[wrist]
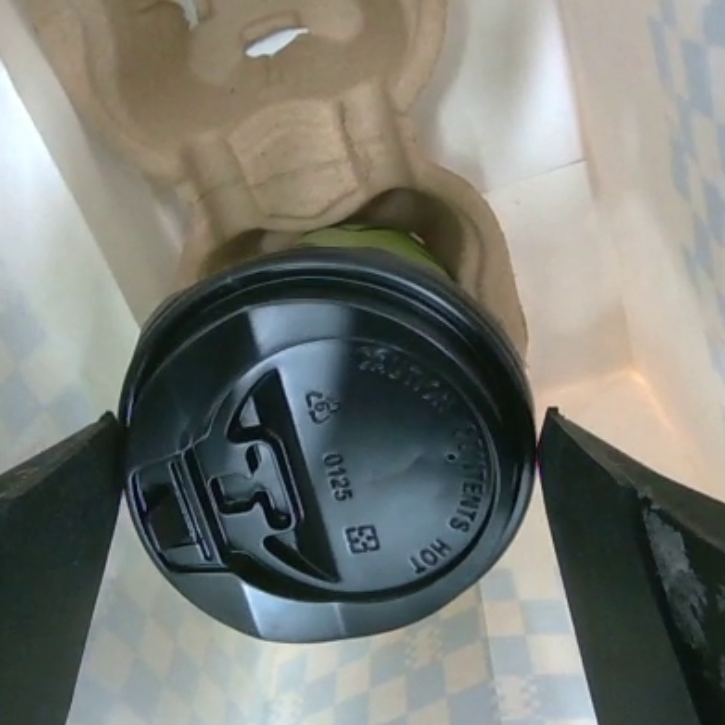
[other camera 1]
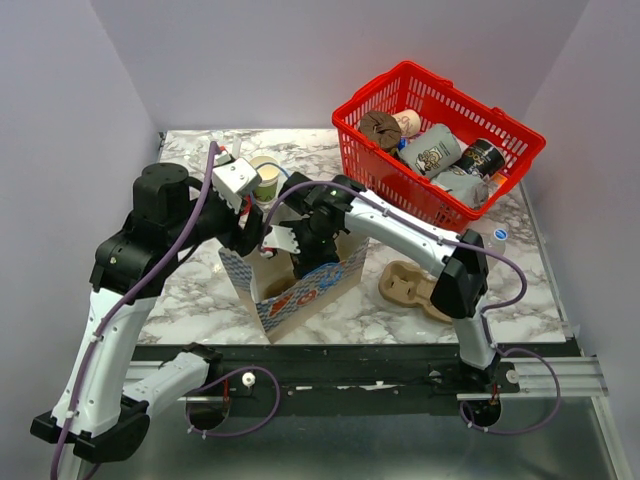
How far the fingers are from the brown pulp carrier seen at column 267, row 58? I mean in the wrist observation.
11.9 cm

